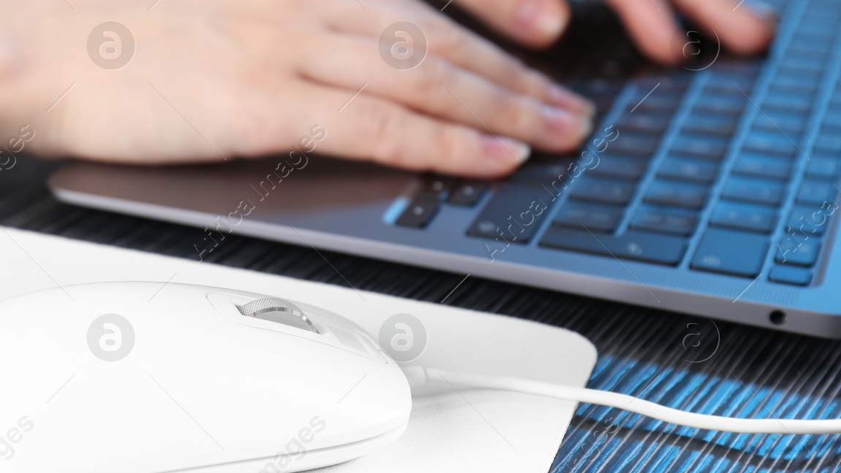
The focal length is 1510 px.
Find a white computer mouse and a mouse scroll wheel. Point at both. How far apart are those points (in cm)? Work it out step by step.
White computer mouse: at (130, 394), depth ≈ 27.1 cm
Mouse scroll wheel: at (278, 313), depth ≈ 29.3 cm
Offset in the image plane ≈ 3.0 cm
Depth offset = 29.3 - 27.1 = 2.2 cm
Distance = sqrt(offset in the image plane^2 + depth offset^2) = sqrt(3.0^2 + 2.2^2) = 3.7 cm
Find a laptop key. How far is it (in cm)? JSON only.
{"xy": [618, 244], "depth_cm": 33.3}
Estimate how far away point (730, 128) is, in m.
0.389
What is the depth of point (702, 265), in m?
0.325
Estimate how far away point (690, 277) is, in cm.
32.2
